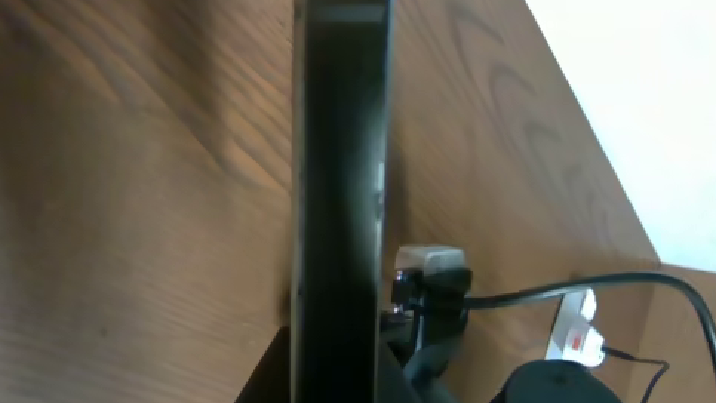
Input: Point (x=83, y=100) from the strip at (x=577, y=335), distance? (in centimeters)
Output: 65.8 centimeters
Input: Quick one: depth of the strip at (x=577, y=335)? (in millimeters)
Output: 673 millimeters
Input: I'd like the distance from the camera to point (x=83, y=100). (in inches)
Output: 9.6 inches
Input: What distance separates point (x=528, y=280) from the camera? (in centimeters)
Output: 63.4 centimeters
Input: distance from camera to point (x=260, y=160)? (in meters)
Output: 0.325 meters
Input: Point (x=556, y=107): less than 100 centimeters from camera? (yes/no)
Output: Yes
